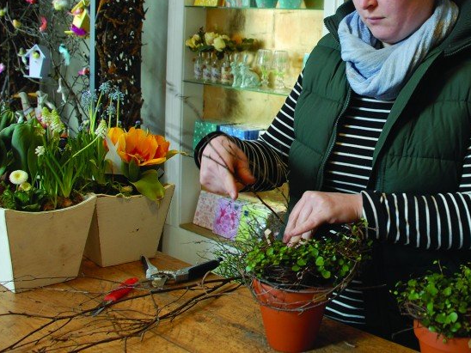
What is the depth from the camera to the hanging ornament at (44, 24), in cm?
379.1
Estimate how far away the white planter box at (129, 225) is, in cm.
145.3
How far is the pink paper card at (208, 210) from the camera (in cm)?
358.2
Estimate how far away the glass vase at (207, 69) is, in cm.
349.0
